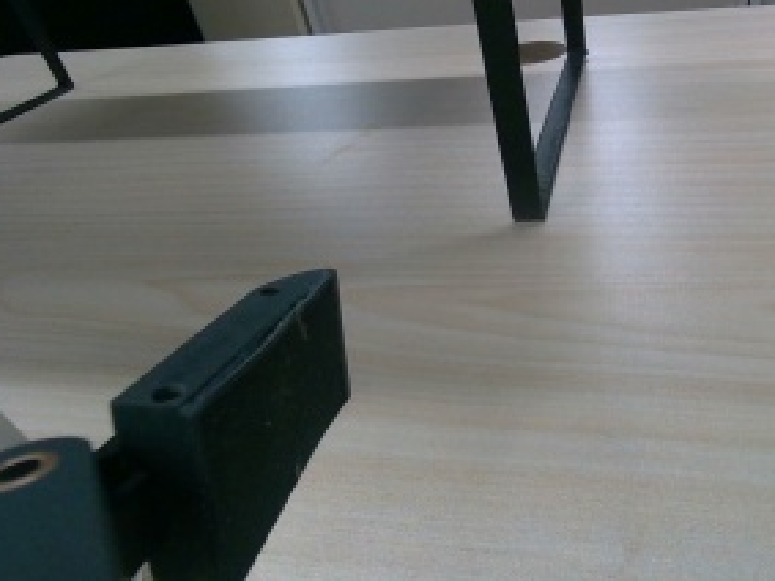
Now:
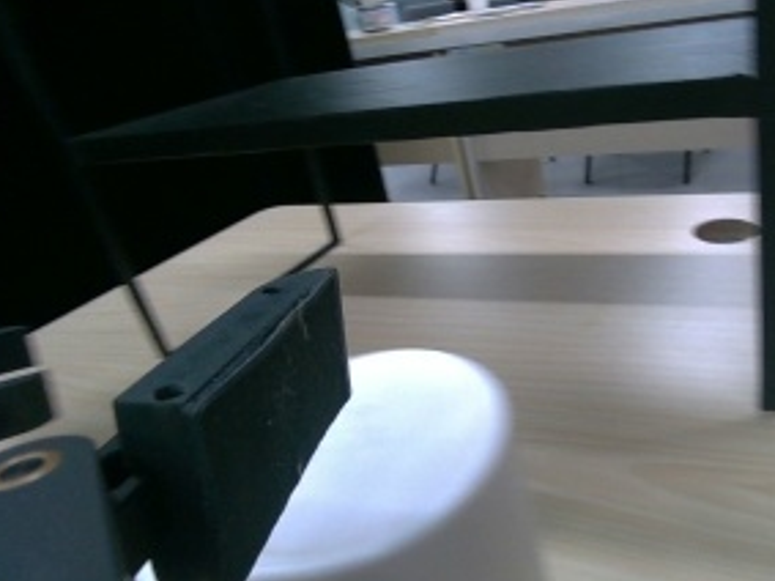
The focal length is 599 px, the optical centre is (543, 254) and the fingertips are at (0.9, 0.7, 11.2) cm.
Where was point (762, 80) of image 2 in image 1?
out of view
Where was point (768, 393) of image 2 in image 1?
[527, 204]
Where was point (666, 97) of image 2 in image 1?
out of view
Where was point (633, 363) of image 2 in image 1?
[382, 185]
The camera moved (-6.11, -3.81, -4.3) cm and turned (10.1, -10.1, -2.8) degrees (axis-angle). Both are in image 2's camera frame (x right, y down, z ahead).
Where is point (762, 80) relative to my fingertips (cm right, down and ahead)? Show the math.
Same point in image 1: out of view, so can't triangulate
Depth ≈ 19.0 cm
Right of the camera = (x − centre x) × depth / focal length = (762 − 543) × 19.0 / 599 = 6.9 cm
Down from the camera = (y − centre y) × depth / focal length = (80 − 254) × 19.0 / 599 = -5.5 cm
From the fingertips = (right, down, depth) − fingertips = (6.9, -5.5, 19.0) − (0.9, 0.7, 11.2) = (6.0, -6.2, 7.8) cm
Between the fingers? no
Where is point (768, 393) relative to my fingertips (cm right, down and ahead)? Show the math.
Same point in image 1: (527, 204)
Lens distortion: small
Without the rotation = (527, 204) rotated by (-10.1, 10.1, 2.8) degrees = (633, 312)
Shift in x = 633 − 768 = -135 px
Pixels from centre = 633 − 543 = 90 px
Depth = (focal length × move right − pixels from centre × move ahead) / shift = (599 × (-6.11) − 90 × (-4.3)) / (-135) = (-3659.89 − (-387)) / (-135) = -3272.89 / (-135) = 24.2 cm
Right of the camera = (x − centre x) × depth / focal length = (768 − 543) × 24.2 / 599 = 9.1 cm
Down from the camera = (y − centre y) × depth / focal length = (393 − 254) × 24.2 / 599 = 5.6 cm
From the fingertips = (right, down, depth) − fingertips = (9.1, 5.6, 24.2) − (0.9, 0.7, 11.2) = (8.2, 4.9, 13.0) cm
Between the fingers? no
